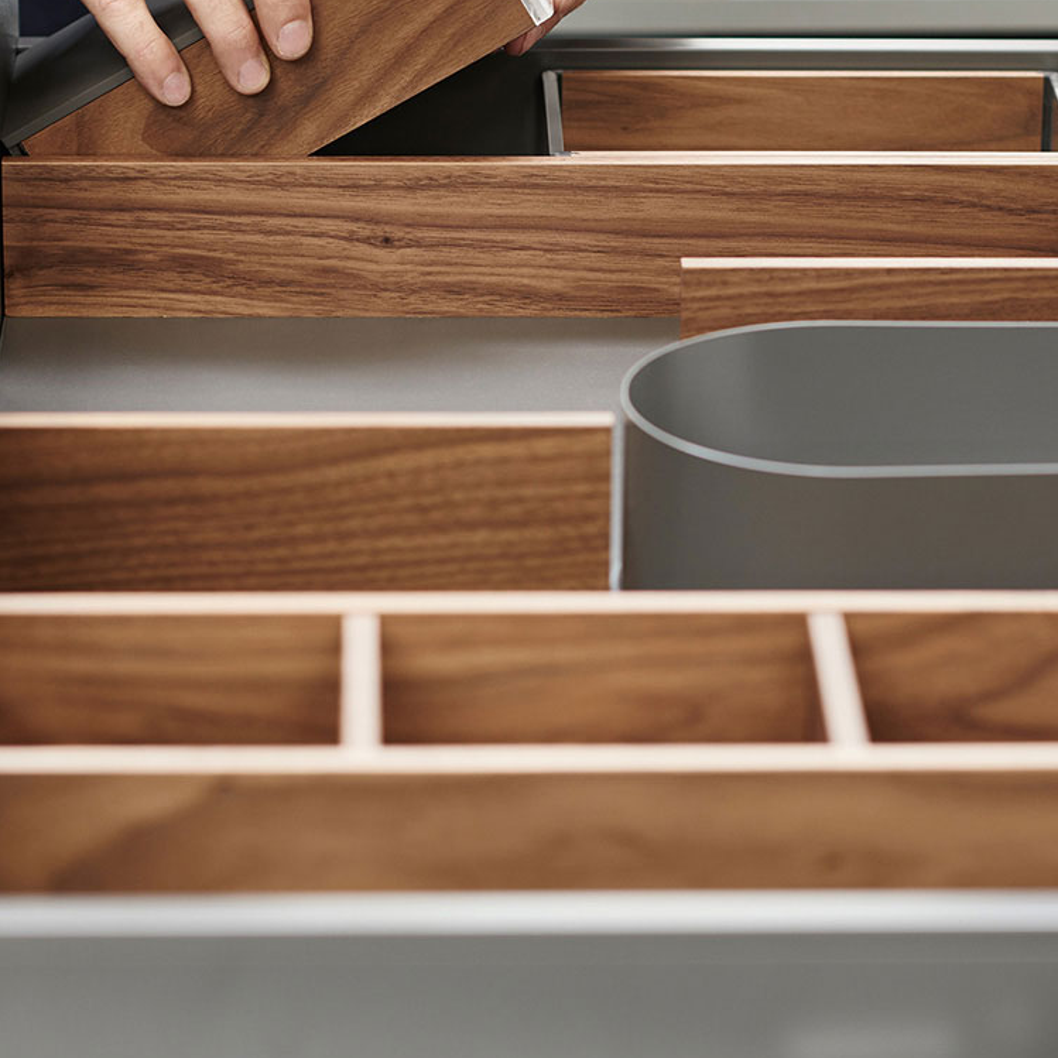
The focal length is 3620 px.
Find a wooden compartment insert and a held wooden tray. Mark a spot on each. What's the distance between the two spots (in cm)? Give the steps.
Wooden compartment insert: at (803, 113), depth: about 156.9 cm
Held wooden tray: at (359, 21), depth: about 146.5 cm
Offset in the image plane: about 19.1 cm
Depth offset = 156.9 - 146.5 = 10.4 cm
Straight-line distance = sqrt(offset in the image plane^2 + depth offset^2) = sqrt(19.1^2 + 10.4^2) = 21.7 cm
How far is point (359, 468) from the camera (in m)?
1.318
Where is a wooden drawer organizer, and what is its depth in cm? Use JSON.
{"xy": [524, 671], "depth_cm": 121.8}
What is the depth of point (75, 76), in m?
1.498
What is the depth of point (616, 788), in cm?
114.6
